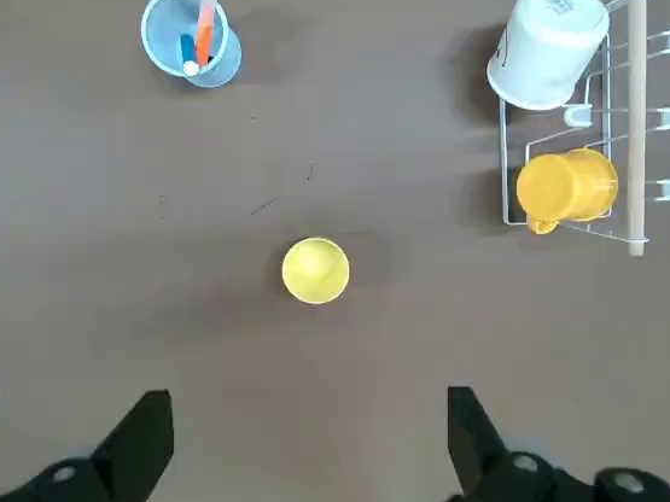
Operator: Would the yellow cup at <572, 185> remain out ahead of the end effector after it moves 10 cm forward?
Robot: Yep
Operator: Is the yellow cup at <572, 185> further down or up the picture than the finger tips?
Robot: Up
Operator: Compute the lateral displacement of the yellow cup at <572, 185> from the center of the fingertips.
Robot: Right by 22.6 cm
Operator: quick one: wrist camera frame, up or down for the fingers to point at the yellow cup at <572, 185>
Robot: Up
